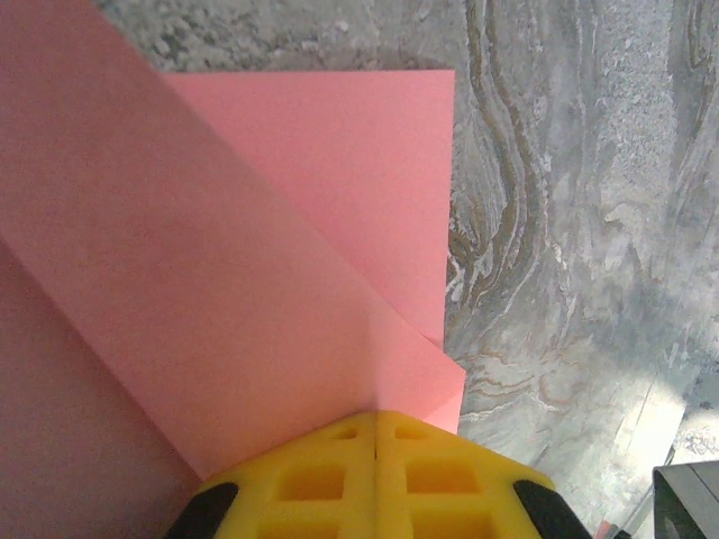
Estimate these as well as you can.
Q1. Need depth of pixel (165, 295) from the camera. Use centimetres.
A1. roughly 5.6 centimetres

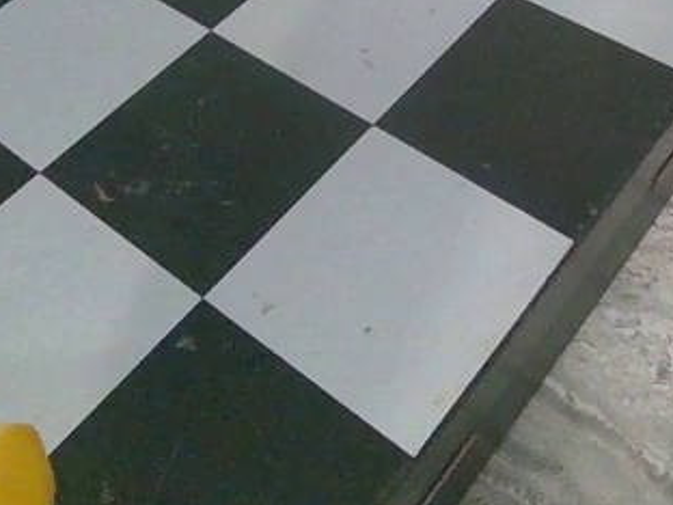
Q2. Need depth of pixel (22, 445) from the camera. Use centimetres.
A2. roughly 9.9 centimetres

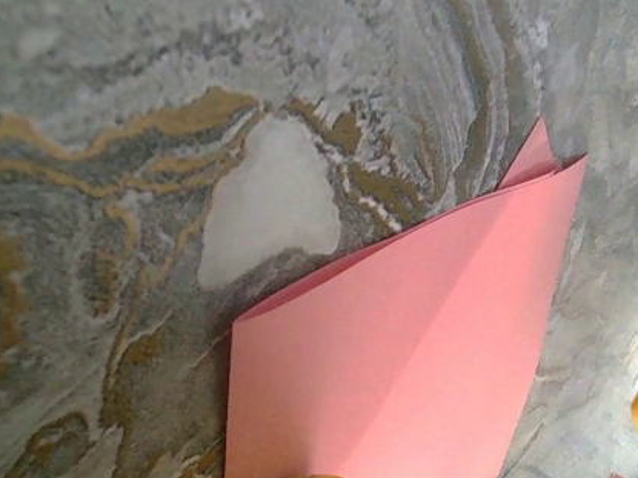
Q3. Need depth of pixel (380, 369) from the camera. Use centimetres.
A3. roughly 9.5 centimetres

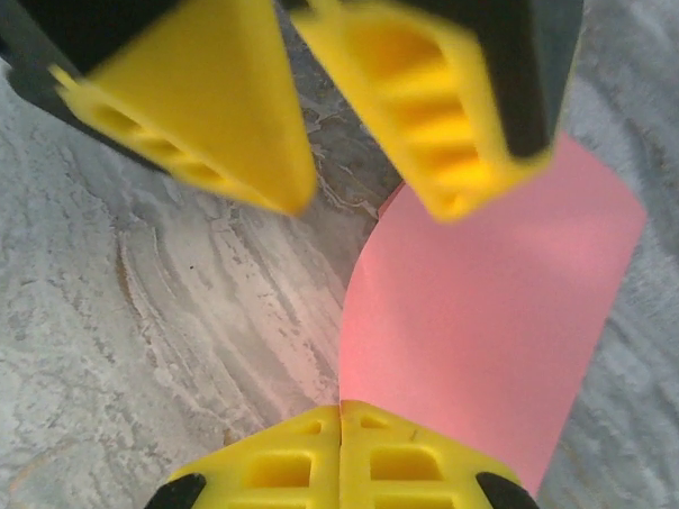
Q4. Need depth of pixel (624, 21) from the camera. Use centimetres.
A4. roughly 26.8 centimetres

